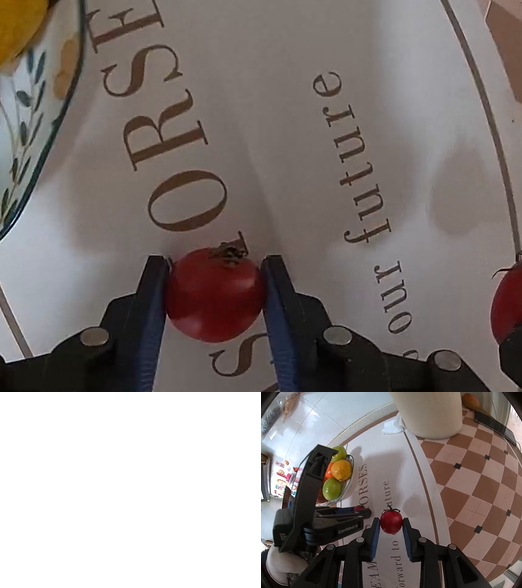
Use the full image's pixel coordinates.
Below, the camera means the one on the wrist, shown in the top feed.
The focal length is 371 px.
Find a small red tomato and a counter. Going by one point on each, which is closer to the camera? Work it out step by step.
Small red tomato: pixel (216, 294), depth ≈ 10.6 cm
Counter: pixel (331, 0), depth ≈ 13.6 cm
Compare the depths: 10.6 < 13.6
Closer to the camera: small red tomato
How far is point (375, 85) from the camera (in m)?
0.136
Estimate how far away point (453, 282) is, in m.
0.137
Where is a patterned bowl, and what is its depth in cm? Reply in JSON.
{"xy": [40, 97], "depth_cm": 11.8}
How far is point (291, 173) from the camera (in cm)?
13.6
